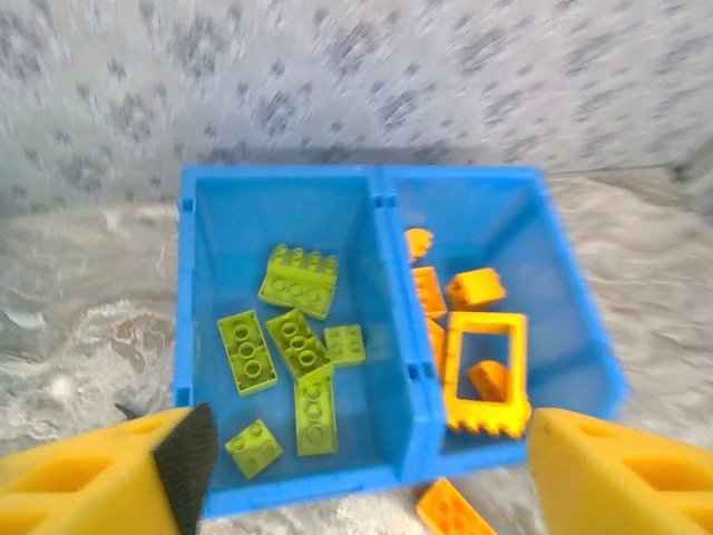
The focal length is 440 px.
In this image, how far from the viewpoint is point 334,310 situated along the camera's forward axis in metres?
0.41

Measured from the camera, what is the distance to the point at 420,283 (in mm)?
417

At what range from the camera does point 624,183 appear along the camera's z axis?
1.903ft

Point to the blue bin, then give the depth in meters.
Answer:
(279, 175), 0.338 meters

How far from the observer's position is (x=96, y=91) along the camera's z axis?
327 mm

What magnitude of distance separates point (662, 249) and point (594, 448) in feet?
1.89

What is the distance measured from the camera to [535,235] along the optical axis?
1.273ft

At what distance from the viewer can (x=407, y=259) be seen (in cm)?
32.5

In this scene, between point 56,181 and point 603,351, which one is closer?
point 603,351

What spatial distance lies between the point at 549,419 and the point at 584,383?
0.969 feet

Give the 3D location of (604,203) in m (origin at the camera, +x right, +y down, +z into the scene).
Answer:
(0.309, -0.083, 0.554)

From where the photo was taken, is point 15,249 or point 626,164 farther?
point 626,164

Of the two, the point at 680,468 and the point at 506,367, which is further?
the point at 506,367

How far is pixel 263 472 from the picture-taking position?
1.096ft

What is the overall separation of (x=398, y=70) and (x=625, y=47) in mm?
229

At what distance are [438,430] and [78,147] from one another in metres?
0.37

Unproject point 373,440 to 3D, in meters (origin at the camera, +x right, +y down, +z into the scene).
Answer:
(0.010, 0.143, 0.361)

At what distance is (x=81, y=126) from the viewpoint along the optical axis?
0.35m
